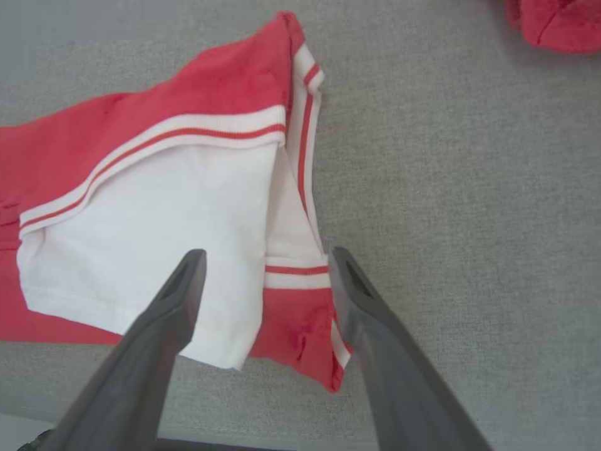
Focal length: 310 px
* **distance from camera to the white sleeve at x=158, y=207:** 0.150 m
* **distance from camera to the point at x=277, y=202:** 0.152 m
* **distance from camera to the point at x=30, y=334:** 0.172 m
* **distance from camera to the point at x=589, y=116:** 0.153 m
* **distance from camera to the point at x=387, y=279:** 0.153 m
